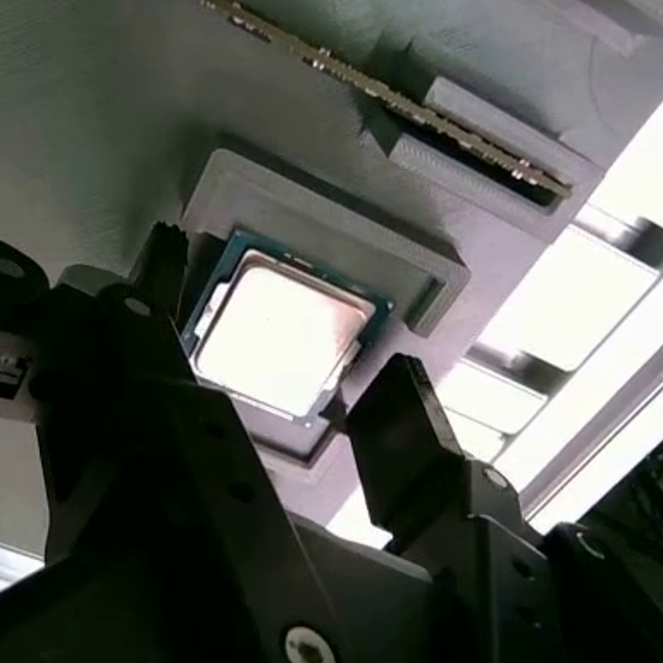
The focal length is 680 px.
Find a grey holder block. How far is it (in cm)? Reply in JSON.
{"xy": [272, 200], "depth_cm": 13.3}
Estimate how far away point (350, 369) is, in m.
0.159
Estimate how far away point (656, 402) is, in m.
0.177
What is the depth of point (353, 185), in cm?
14.0
